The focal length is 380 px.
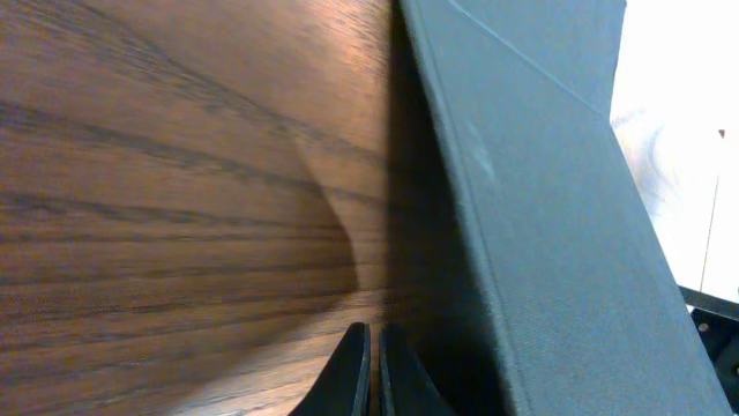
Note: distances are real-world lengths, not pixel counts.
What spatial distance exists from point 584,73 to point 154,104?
0.721ft

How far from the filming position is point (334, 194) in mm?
104

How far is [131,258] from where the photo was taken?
0.07 meters

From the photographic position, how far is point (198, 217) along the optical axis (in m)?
0.08

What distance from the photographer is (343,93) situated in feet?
0.34

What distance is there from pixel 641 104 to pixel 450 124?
0.28 meters

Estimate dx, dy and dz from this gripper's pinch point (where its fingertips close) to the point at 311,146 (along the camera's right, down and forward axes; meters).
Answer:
(-0.015, -0.050, 0.002)

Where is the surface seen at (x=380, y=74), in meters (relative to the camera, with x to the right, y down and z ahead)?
(0.002, -0.039, 0.110)

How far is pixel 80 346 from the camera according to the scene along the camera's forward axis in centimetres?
6.8

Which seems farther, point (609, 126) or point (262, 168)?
point (609, 126)

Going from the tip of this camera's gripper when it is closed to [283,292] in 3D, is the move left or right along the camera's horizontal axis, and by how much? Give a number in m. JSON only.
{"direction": "left", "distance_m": 0.022}

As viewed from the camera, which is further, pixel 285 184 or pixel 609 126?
pixel 609 126

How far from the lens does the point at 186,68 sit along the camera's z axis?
0.247ft

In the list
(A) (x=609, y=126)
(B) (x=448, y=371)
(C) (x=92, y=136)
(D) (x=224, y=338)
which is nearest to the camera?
(C) (x=92, y=136)

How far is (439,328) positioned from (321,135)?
89mm

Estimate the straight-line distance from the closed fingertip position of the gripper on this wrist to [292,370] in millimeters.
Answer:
24

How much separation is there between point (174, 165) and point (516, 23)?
0.480 feet

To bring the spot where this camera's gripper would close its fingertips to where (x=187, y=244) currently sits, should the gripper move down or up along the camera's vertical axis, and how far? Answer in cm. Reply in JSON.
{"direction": "up", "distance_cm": 2.6}

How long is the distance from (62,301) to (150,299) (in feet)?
0.05

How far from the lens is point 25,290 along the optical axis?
0.06 metres

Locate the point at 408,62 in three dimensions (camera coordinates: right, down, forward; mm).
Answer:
(11, -46, 117)

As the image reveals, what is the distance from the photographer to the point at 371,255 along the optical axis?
0.12 m

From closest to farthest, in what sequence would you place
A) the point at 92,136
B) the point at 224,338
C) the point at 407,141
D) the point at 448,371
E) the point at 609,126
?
the point at 92,136, the point at 224,338, the point at 407,141, the point at 448,371, the point at 609,126

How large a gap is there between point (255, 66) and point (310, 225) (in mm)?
41

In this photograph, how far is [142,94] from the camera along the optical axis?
0.232 feet

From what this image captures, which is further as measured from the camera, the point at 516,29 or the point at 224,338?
the point at 516,29

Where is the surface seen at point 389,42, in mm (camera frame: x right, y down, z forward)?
(5, -49, 111)
